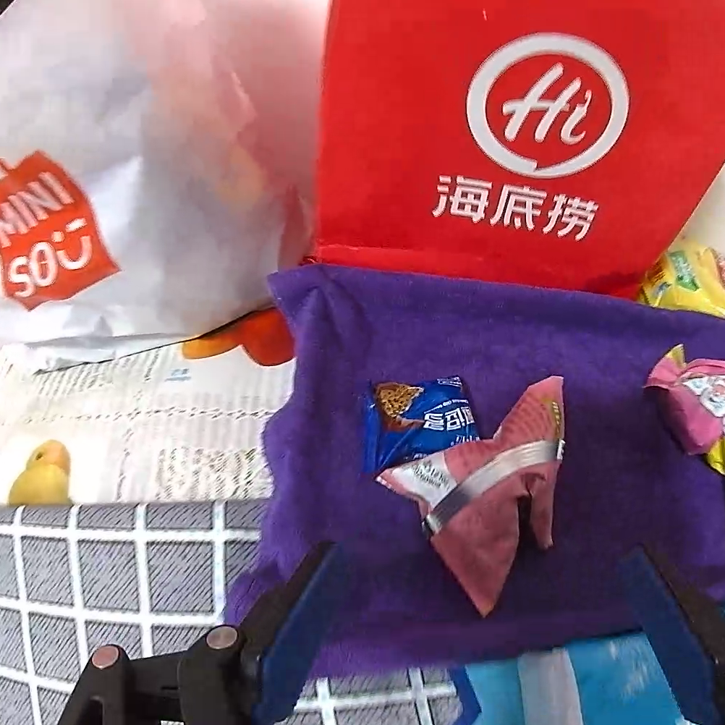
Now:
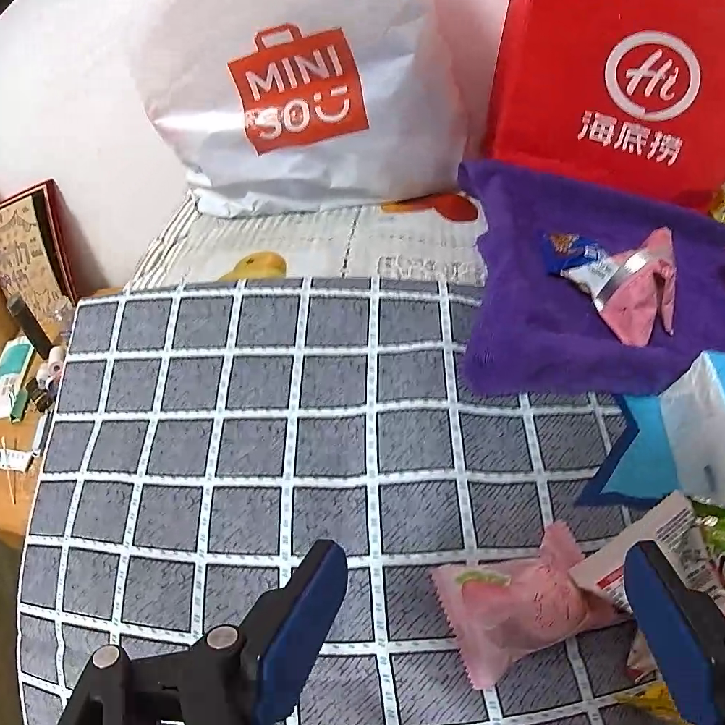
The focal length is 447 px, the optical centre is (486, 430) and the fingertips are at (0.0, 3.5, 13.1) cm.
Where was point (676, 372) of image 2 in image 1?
[539, 639]
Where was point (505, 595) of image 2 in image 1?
out of view
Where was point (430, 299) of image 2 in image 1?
[202, 538]
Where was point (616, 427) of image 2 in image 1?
[447, 713]
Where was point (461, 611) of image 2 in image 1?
out of view
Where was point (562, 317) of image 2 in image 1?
[375, 559]
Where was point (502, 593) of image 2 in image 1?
out of view
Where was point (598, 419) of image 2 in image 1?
[421, 708]
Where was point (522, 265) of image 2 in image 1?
[319, 473]
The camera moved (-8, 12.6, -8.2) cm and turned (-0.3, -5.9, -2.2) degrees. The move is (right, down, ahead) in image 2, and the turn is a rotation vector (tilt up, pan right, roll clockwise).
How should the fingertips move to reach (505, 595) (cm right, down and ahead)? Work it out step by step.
In image 1: out of view, so can't triangulate
Depth by eye: about 17.3 cm
Right of the camera: about 0.8 cm
Down from the camera: about 6.7 cm
Offset = (right, down, depth) - fingertips = (0.8, 6.7, 17.3) - (0.0, 3.5, 13.1) = (0.8, 3.2, 4.2) cm
If I closed now, would that point be between the fingertips? no
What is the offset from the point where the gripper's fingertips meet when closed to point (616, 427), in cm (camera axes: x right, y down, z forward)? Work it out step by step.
In image 1: (447, 713)
Lens distortion: too large to triangulate
Depth by eye: about 25.2 cm
Right of the camera: about 7.6 cm
Down from the camera: about -0.2 cm
Offset = (right, down, depth) - fingertips = (7.6, -0.2, 25.2) - (0.0, 3.5, 13.1) = (7.6, -3.7, 12.1) cm
If I closed now, would that point be between the fingertips? no
